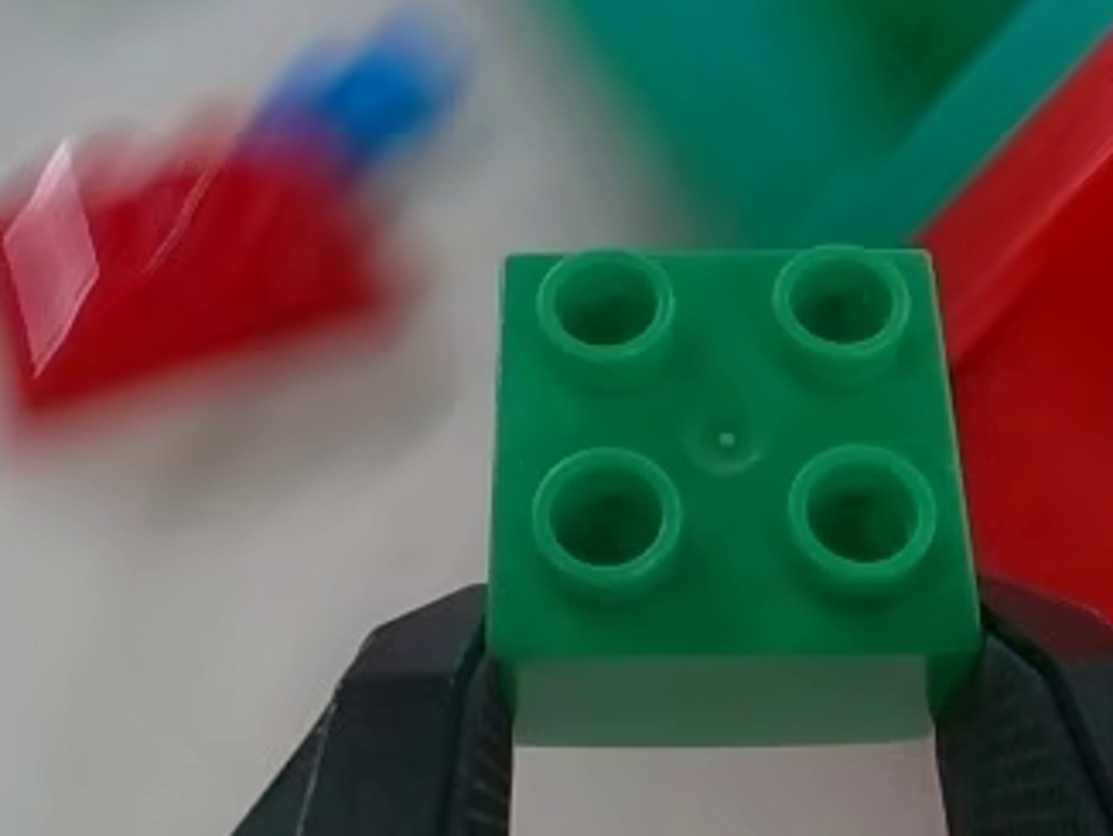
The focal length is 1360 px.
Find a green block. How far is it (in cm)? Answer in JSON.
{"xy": [728, 516], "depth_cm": 8.8}
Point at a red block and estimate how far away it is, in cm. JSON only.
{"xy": [131, 267], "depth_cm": 19.6}
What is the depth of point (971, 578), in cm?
8.6
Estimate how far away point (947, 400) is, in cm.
9.2
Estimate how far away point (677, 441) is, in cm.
9.1
